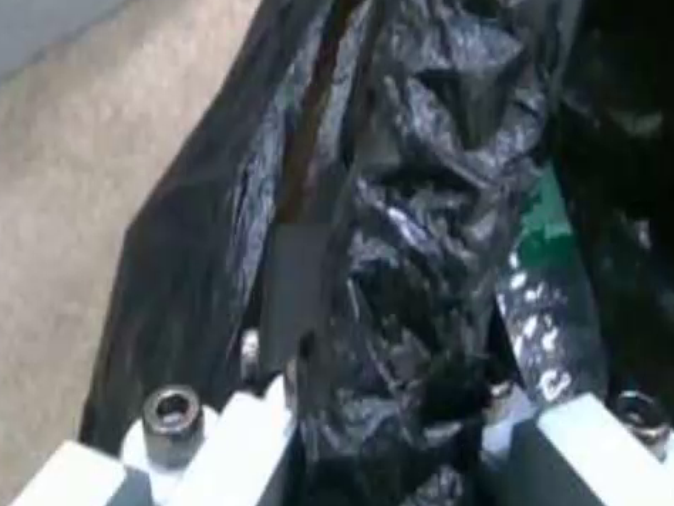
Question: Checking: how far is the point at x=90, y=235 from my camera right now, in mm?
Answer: Around 447mm.

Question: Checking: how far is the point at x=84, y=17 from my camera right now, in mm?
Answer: Around 493mm.

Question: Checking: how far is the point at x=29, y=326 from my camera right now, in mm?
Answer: Around 418mm.

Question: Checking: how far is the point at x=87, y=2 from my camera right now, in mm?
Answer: Around 484mm.

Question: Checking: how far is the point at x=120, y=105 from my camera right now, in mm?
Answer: Around 491mm.

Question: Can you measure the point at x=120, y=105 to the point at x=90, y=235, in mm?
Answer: Around 84mm.

